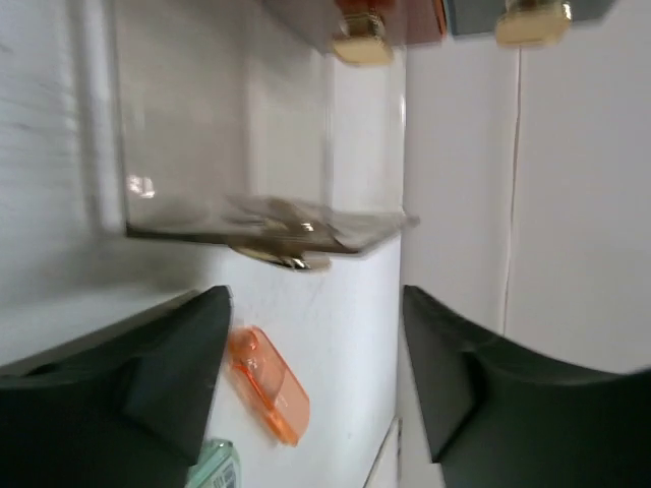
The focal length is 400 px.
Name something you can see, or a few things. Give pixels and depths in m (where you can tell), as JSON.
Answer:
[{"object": "clear drawer", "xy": [254, 153]}, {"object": "orange translucent cap", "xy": [267, 383], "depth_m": 0.177}]

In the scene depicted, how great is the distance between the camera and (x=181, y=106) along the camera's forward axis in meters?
0.133

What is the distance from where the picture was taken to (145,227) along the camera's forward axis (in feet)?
0.397

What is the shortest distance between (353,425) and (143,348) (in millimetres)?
309

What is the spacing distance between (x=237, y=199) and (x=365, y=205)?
8.19 inches

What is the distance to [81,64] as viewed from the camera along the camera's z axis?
0.099 m

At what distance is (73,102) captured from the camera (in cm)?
9.7

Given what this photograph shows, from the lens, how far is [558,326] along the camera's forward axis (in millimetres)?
503

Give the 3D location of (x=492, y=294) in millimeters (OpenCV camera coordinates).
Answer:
(218, 59, 525)

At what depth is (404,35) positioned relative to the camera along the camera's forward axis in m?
0.194

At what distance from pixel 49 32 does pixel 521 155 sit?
0.518 m

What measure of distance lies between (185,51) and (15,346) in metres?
0.102

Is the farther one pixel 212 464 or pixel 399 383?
pixel 399 383

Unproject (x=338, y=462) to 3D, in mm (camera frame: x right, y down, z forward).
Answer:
(8, 171, 319)

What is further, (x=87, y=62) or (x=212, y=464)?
(x=212, y=464)

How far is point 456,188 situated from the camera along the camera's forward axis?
52.8cm

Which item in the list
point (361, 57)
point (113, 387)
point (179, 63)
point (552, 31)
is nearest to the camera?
point (113, 387)

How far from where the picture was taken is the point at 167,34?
0.125 meters
